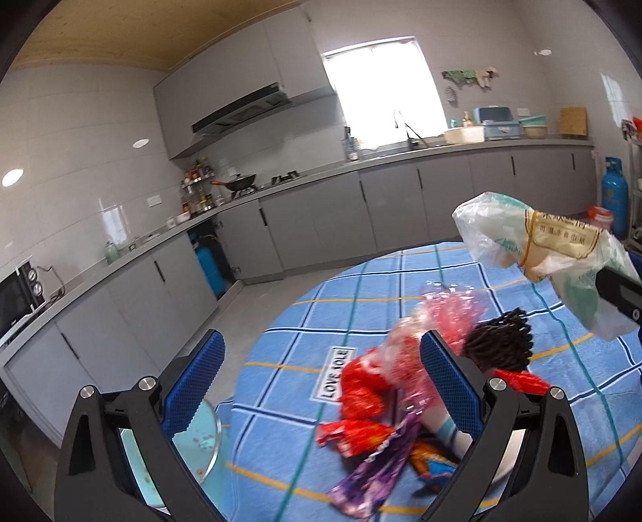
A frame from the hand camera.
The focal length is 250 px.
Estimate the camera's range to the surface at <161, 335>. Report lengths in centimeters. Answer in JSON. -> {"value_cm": 126}
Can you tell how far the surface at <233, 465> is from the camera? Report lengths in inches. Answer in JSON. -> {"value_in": 7}
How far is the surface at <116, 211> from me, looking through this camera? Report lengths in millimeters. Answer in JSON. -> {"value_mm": 1490}
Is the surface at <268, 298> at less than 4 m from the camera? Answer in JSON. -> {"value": true}
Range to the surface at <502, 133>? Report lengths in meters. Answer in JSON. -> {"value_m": 1.50}
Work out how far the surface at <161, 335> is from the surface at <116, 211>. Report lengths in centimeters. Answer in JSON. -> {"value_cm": 115}
